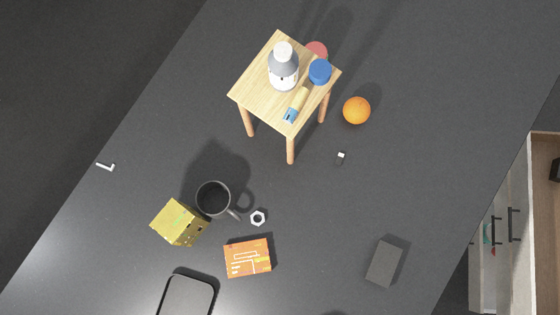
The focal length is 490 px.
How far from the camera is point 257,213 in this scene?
3.773ft

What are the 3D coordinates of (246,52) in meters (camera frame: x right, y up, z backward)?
(-0.085, 0.266, -1.250)

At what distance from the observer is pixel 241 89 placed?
35.77 inches

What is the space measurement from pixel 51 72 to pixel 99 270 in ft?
4.70

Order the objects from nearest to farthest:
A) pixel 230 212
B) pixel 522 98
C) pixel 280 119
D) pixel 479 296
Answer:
pixel 280 119, pixel 230 212, pixel 522 98, pixel 479 296

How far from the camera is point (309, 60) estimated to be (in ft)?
3.01

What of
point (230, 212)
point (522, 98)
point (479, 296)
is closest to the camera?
point (230, 212)

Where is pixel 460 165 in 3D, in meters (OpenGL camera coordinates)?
(0.433, -0.020, -1.181)

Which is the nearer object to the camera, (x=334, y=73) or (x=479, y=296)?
(x=334, y=73)

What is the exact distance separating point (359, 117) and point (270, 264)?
40.1 cm

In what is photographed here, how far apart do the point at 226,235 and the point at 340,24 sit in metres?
0.60

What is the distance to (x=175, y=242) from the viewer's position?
3.238ft

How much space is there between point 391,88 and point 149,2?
1.52 metres

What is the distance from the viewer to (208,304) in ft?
3.69

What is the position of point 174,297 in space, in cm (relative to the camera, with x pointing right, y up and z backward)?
(-24.2, -32.2, -112.9)

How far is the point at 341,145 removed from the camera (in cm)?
119.6

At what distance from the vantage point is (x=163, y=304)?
44.33 inches

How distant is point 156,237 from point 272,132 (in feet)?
1.23

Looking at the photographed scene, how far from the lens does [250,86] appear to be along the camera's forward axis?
0.91 metres

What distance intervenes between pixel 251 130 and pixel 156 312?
0.46m

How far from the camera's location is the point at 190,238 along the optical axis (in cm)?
108.5

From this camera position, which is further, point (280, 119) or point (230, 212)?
point (230, 212)
